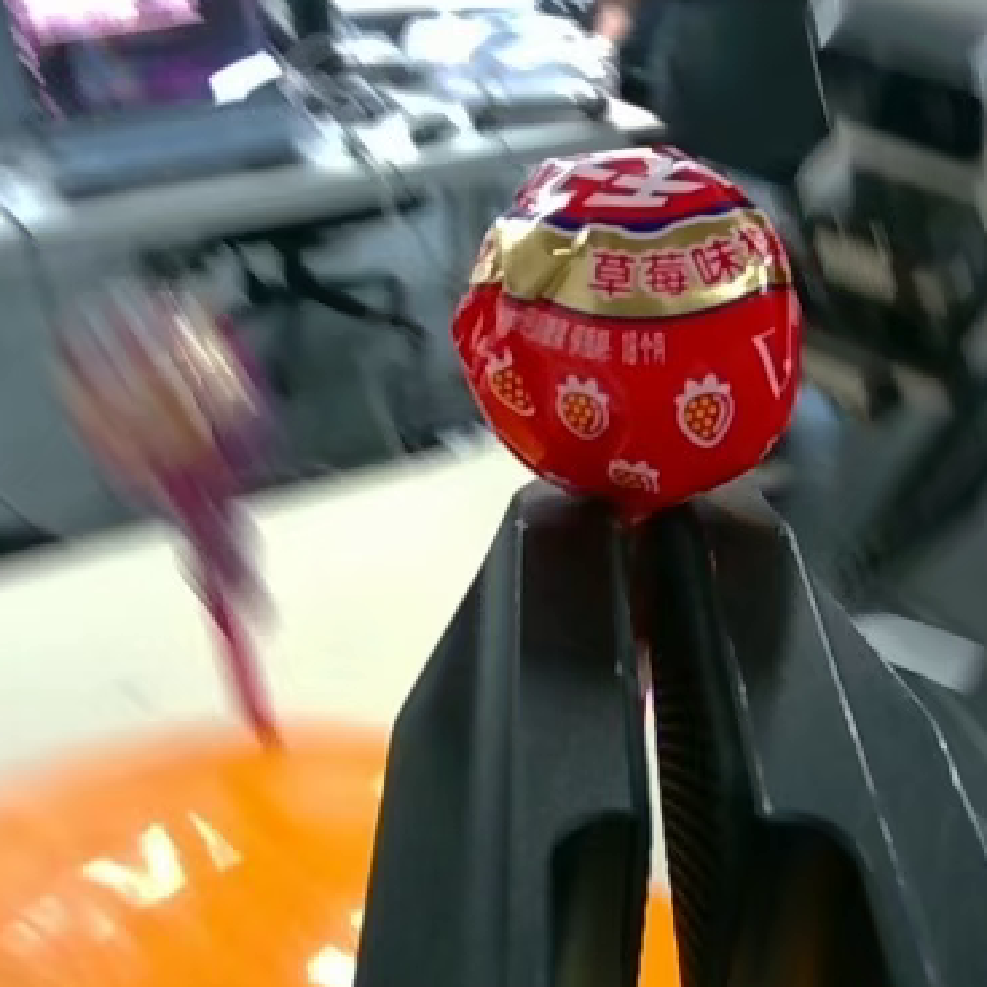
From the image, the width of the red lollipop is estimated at 0.029 meters.
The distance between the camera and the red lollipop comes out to 0.080 meters.
